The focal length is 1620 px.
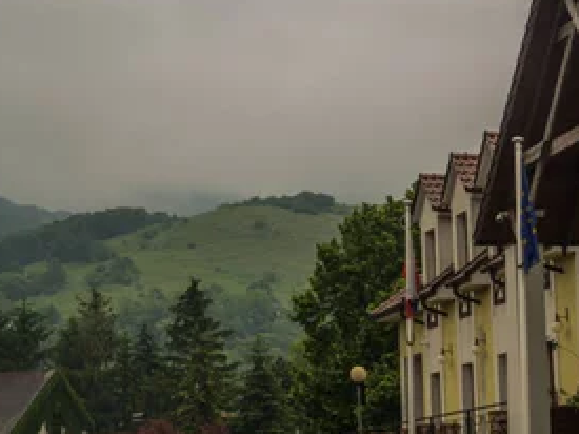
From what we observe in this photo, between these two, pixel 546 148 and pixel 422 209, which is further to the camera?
pixel 422 209

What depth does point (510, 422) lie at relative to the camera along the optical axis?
88.2 feet

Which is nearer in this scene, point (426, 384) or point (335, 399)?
point (426, 384)

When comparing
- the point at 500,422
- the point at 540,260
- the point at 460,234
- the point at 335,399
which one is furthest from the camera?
the point at 335,399

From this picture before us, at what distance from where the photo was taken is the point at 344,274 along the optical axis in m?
56.5

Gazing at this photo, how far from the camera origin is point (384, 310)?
44.6m

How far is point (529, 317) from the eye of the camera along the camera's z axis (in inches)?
1000

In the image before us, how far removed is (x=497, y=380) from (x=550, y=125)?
13.0 metres

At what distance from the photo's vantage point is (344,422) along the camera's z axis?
54.6 meters

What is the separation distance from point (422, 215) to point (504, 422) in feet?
38.3

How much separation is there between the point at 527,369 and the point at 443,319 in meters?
16.4

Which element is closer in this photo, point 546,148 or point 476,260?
point 546,148

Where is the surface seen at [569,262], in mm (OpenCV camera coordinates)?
(5387, 880, 31759)

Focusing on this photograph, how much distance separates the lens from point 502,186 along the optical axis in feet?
87.8

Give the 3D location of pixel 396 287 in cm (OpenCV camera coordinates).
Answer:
(349, 230, 5315)

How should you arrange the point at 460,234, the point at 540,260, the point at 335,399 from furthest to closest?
the point at 335,399, the point at 460,234, the point at 540,260

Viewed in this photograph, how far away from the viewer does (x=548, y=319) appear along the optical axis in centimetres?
3252

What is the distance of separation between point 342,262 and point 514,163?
31225mm

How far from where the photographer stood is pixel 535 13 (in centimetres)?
2432

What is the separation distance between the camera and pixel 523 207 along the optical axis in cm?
2428

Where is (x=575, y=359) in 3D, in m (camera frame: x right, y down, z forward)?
(5.43, 2.71, 31.28)

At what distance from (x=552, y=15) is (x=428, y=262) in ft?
57.6

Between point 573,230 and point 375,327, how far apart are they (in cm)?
2880
